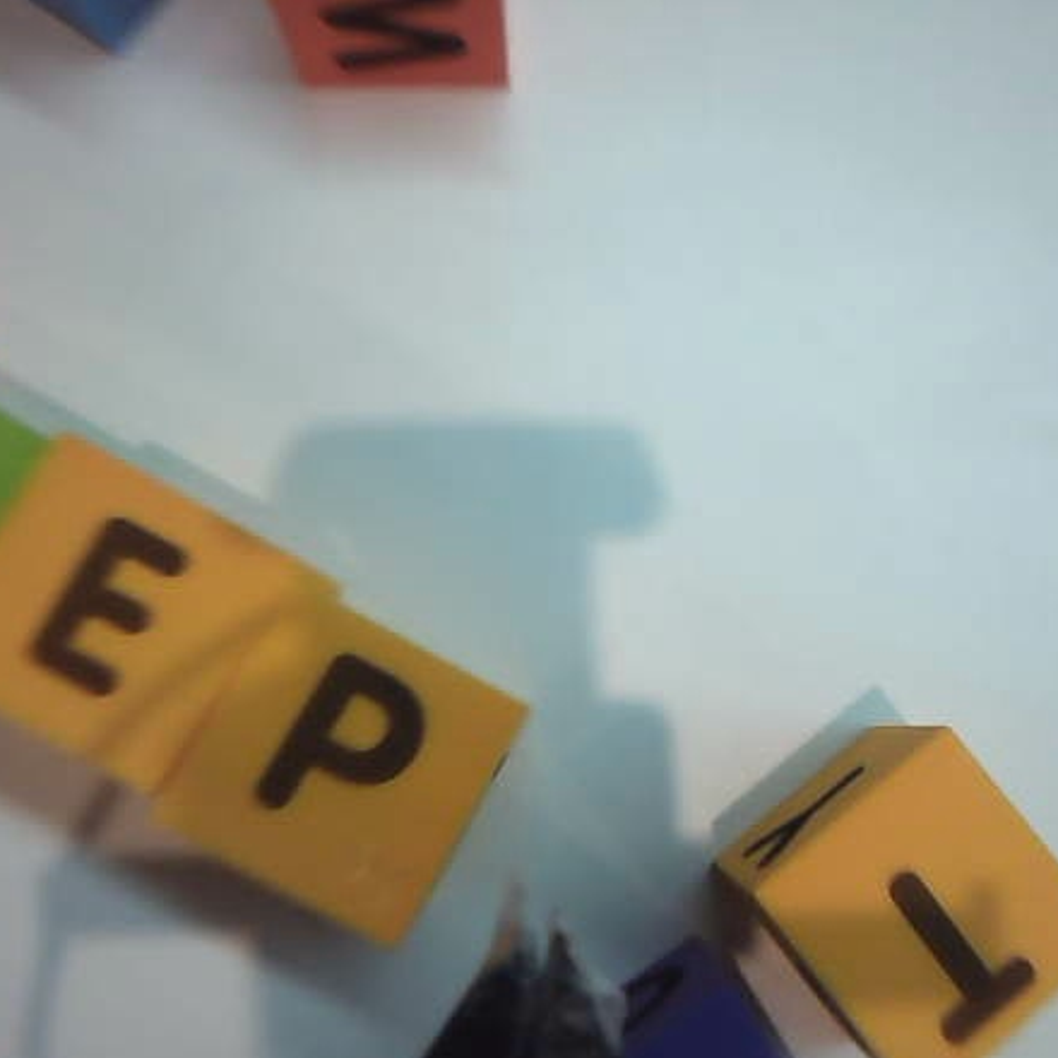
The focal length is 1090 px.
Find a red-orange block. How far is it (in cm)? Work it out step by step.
Position in the image: (366, 20)
Endpoints: (280, 22), (503, 22)
Span in pixels = 503 - 280 = 223 px
Physical span ~ 4.9 cm
Depth = focal length * physical span / span in pixels = 1090 * 4.9 / 223 = 24.0 cm
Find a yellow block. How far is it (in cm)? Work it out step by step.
Position in the image: (900, 878)
Endpoints: (818, 984), (1023, 817)
Span in pixels = sqrt((1023 - 818)**2 + (984 - 817)**2) = 264 px
Physical span ~ 5.0 cm
Depth = focal length * physical span / span in pixels = 1090 * 5.0 / 264 = 20.6 cm
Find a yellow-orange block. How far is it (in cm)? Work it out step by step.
Position in the image: (109, 607)
Endpoints: (53, 738), (190, 501)
Span in pixels = sqrt((190 - 53)**2 + (738 - 501)**2) = 274 px
Physical span ~ 4.8 cm
Depth = focal length * physical span / span in pixels = 1090 * 4.8 / 274 = 19.1 cm
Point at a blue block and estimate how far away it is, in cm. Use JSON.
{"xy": [703, 1054], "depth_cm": 19.9}
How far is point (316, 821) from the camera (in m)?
0.198
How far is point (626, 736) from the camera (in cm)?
25.4
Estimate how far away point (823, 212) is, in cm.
27.5
